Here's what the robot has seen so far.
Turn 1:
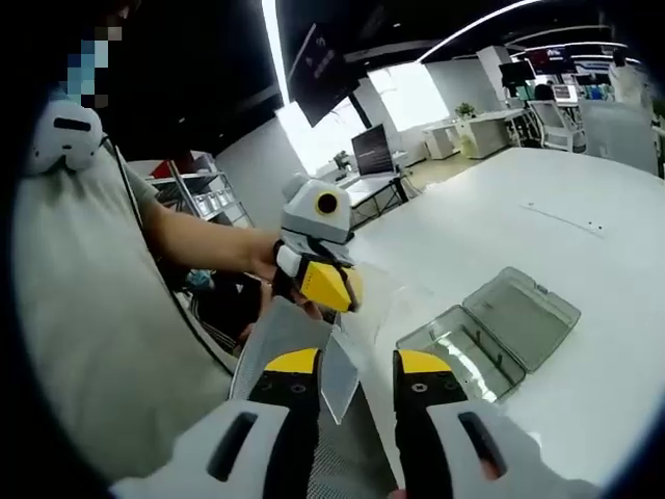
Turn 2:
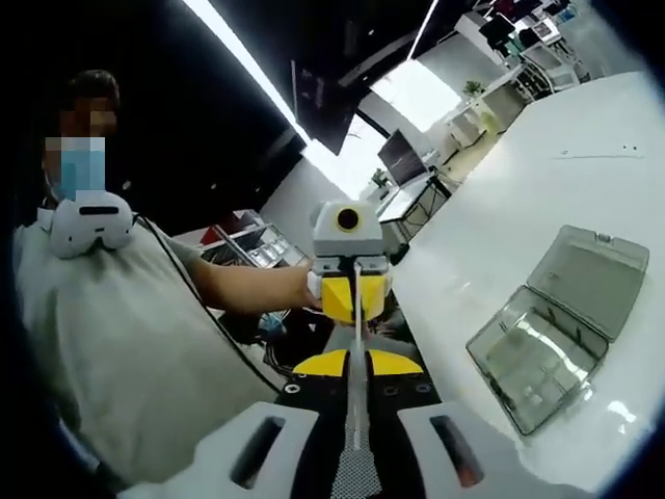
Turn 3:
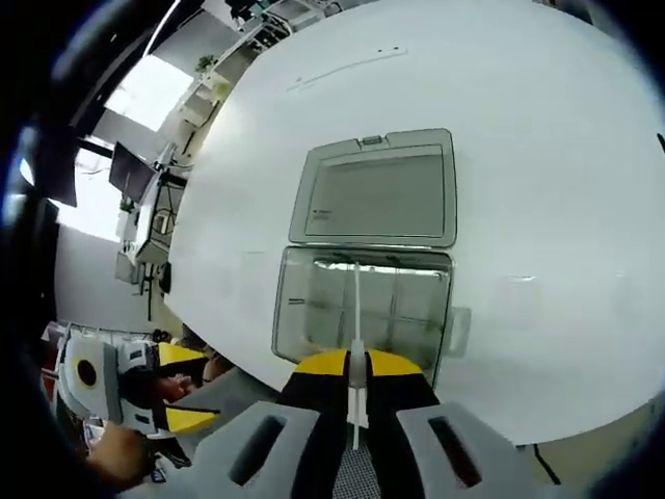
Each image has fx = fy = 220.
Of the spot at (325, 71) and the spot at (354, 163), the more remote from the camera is the spot at (325, 71).
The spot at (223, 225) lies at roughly 0.38 metres from the camera.
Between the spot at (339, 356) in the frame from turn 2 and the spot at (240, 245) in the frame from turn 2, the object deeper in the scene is the spot at (240, 245) in the frame from turn 2.
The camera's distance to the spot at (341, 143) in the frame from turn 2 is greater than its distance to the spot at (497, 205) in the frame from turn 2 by 0.57 metres.
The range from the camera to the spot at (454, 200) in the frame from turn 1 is 0.70 metres.
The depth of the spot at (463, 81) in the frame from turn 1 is 3.61 metres.
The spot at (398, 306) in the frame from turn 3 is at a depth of 0.20 metres.
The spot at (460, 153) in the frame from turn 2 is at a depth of 3.90 metres.
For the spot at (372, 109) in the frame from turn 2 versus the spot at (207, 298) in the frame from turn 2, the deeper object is the spot at (372, 109) in the frame from turn 2.
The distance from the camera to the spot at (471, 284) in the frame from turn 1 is 0.37 metres.
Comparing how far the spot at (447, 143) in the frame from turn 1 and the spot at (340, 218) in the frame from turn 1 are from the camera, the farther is the spot at (447, 143) in the frame from turn 1.
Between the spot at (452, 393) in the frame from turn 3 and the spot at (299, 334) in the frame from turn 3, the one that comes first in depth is the spot at (452, 393) in the frame from turn 3.
